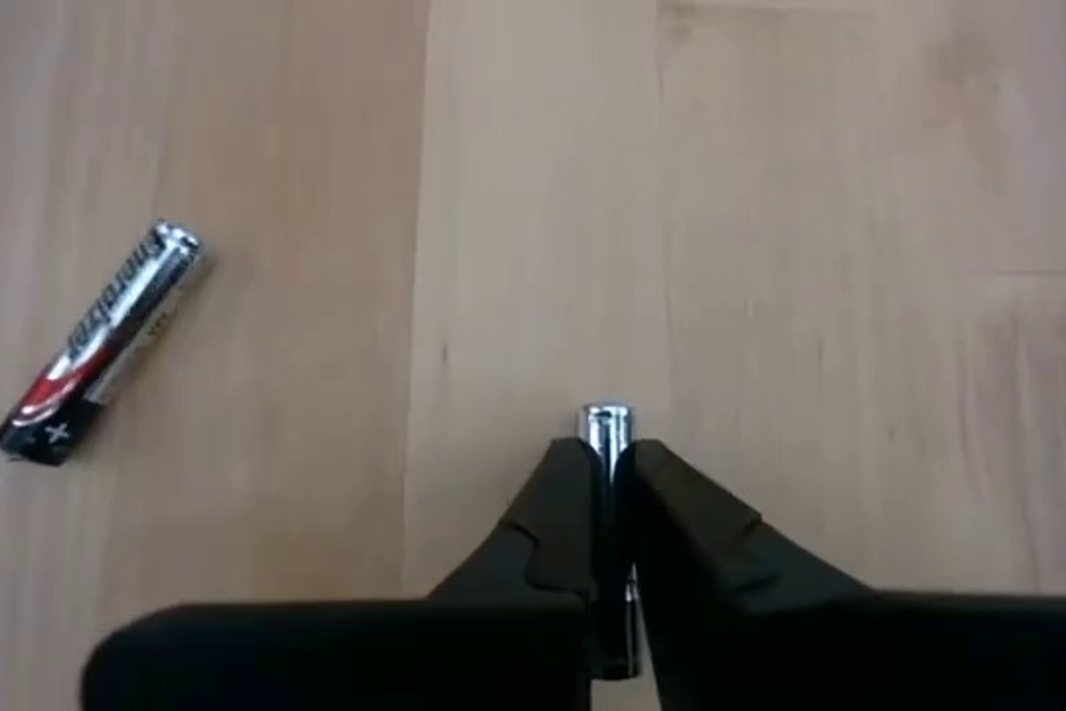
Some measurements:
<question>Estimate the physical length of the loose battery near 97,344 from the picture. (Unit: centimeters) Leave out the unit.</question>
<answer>4.1</answer>
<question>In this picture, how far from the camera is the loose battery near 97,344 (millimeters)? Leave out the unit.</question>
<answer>97</answer>
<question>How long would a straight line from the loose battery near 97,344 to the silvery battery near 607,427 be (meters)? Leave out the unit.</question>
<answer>0.079</answer>
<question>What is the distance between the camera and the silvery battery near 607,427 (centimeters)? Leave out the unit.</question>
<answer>9.9</answer>
